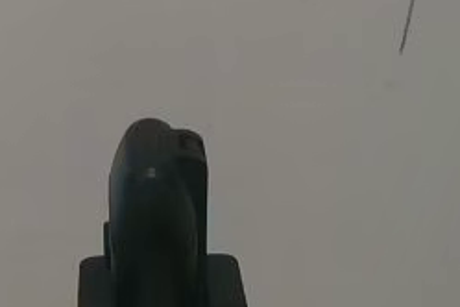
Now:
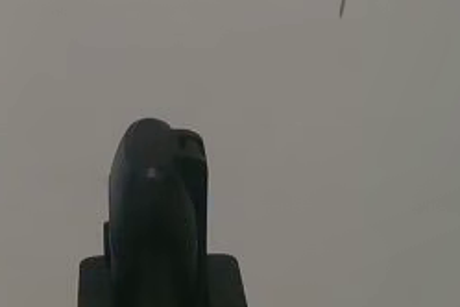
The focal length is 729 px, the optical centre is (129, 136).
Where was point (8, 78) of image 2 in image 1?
[67, 107]
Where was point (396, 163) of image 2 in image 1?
[456, 198]
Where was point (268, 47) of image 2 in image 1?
[328, 80]
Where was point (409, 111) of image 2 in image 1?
out of view
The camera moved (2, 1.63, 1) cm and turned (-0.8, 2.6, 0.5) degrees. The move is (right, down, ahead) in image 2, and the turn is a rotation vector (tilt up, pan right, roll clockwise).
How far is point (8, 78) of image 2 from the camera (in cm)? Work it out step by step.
Match in image 1: (67, 107)
Lens distortion: small
Without the rotation = (67, 107) rotated by (0.8, -2.6, -0.5) degrees = (33, 97)
Disparity in x = 33 - 8 = 25 px
Pixels from centre = 33 - 129 = -96 px
Depth = (focal length * move right - pixels from centre * move ahead) / disparity = (729 * 2 - (-96) * 1) / 25 = (1458 - (-96)) / 25 = 1554 / 25 = 62.2 cm
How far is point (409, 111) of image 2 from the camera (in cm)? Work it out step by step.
Match in image 1: out of view, so can't triangulate
Depth by eye ≈ 52.9 cm
